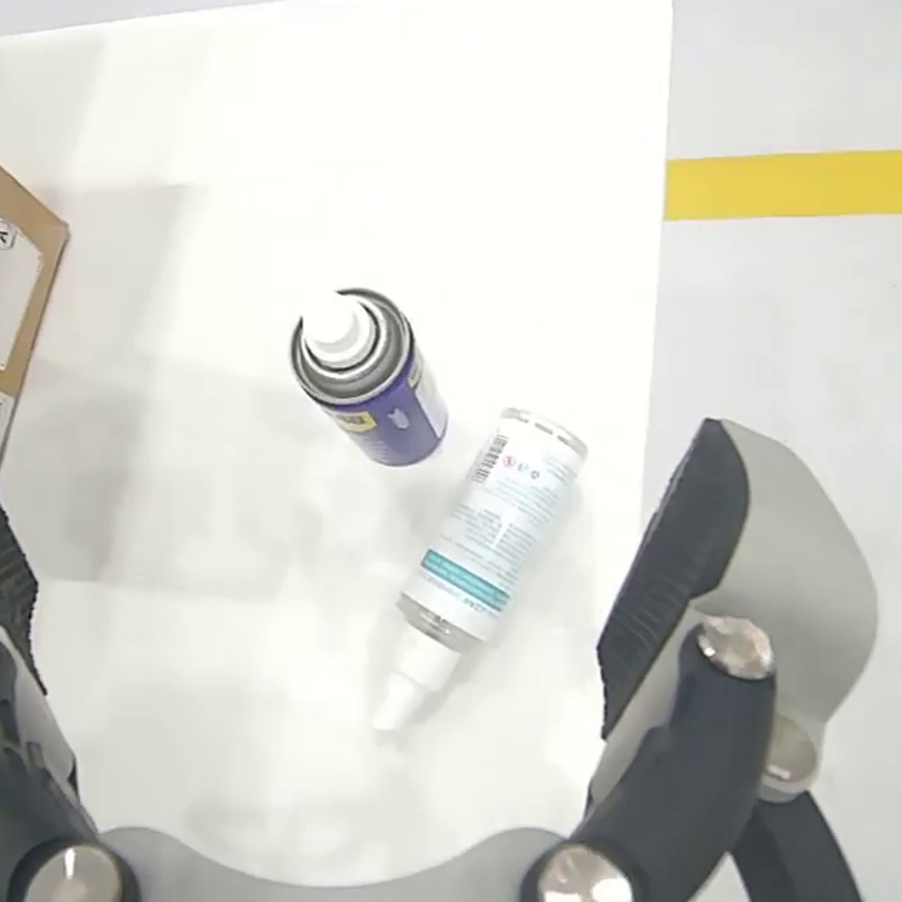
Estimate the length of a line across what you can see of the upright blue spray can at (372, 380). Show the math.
Real size ≈ 3.9 cm
Opposite edges: (330, 416), (416, 344)
Size in pixels = √((416 - 330)² + (416 - 344)²) = 112 px
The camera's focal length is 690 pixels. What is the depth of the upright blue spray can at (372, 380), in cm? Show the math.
Depth = focal length × real size / size in pixels = 690 × 3.9 / 112 = 24.0 cm
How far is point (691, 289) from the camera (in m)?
0.934
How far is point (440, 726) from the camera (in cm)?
28.5
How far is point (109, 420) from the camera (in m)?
0.371
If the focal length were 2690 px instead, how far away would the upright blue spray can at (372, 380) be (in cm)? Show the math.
Depth = focal length × real size / size in pixels = 2690 × 3.9 / 112 = 93.7 cm
